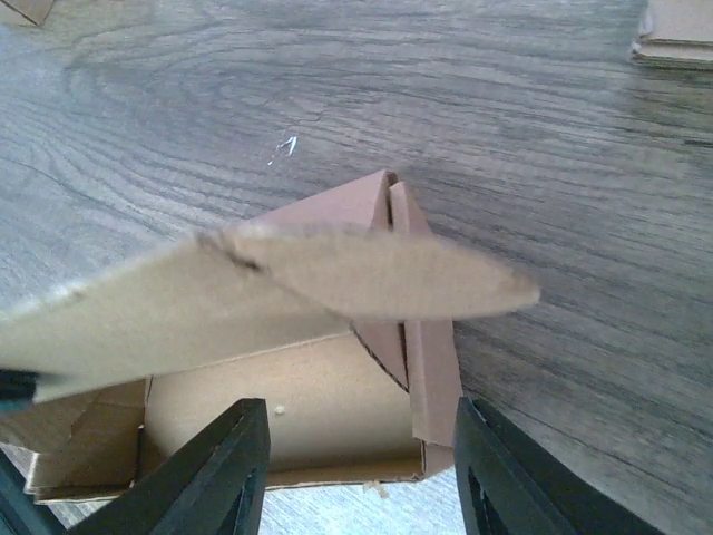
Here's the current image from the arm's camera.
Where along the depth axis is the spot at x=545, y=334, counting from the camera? approximately 173 millimeters
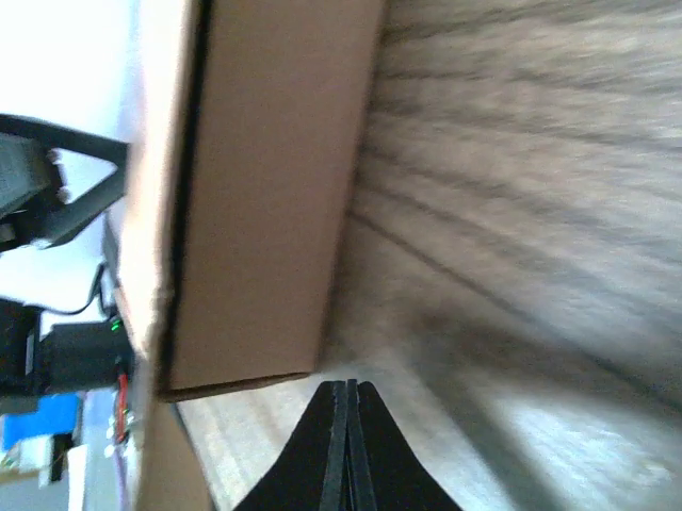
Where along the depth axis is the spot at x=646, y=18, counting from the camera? approximately 70 millimeters
